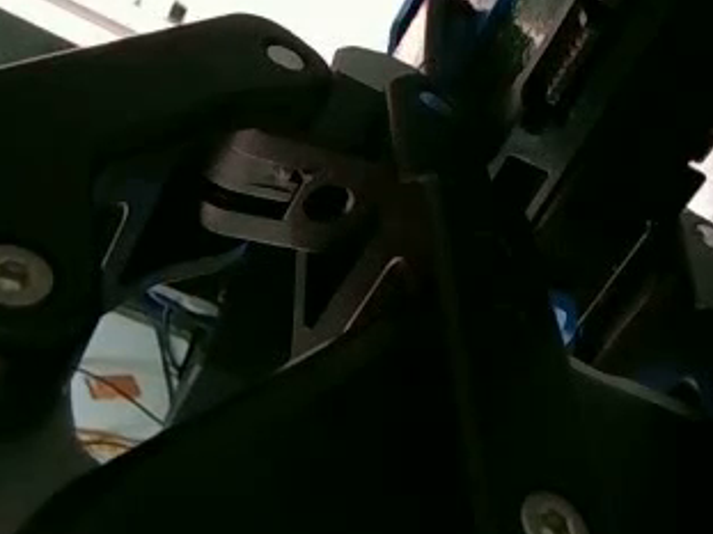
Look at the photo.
The camera is separated from point column 523, row 67 by 12.1 cm.
The camera is separated from point column 150, row 356 by 156.7 cm.
The camera is separated from point column 367, row 358 by 8.5 cm.
